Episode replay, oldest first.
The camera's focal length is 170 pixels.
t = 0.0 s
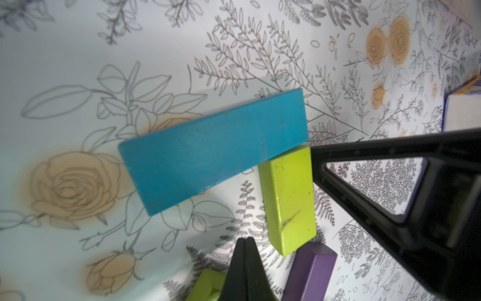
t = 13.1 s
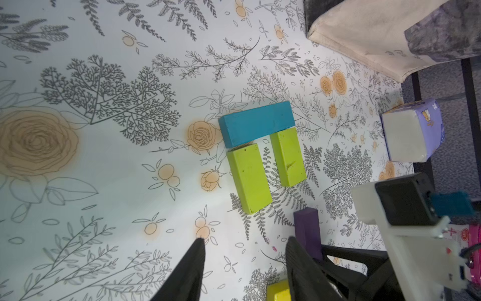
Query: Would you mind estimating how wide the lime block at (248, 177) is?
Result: 3.3 centimetres
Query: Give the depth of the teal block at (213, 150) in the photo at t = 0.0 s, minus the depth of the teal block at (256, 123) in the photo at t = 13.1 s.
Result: -10.0 centimetres
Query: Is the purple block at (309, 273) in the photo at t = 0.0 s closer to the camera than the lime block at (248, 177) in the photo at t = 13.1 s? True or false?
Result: true
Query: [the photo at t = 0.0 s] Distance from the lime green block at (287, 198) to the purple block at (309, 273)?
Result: 6.2 centimetres
